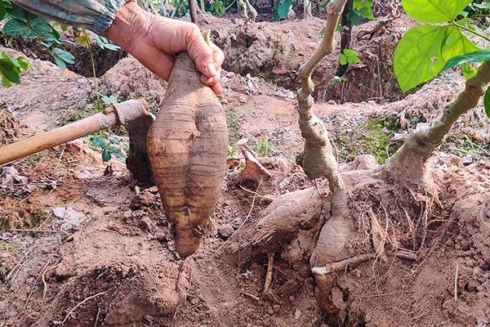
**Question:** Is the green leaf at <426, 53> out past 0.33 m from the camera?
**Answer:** yes

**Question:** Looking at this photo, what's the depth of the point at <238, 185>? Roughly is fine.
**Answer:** around 110 cm

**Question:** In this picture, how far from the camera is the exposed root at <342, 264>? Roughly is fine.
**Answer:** around 91 cm

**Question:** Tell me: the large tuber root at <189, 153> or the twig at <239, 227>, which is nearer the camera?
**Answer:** the large tuber root

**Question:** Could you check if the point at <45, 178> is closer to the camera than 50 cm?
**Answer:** no

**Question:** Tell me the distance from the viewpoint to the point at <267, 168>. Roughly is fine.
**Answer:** around 109 cm

